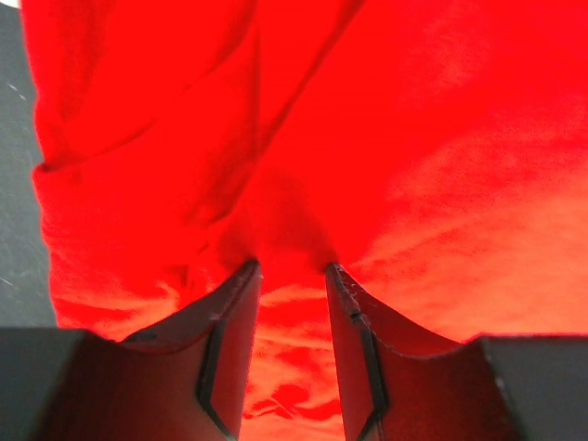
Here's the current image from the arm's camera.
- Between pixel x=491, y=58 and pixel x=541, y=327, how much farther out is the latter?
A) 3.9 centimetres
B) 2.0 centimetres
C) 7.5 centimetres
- C)
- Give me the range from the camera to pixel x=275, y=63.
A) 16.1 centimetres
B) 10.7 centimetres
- B)
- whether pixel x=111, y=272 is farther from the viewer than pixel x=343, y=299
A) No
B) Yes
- B)
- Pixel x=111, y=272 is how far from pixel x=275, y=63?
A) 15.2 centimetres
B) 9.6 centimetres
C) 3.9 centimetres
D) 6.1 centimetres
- B)
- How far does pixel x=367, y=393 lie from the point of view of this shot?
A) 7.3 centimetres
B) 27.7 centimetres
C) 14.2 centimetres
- A)
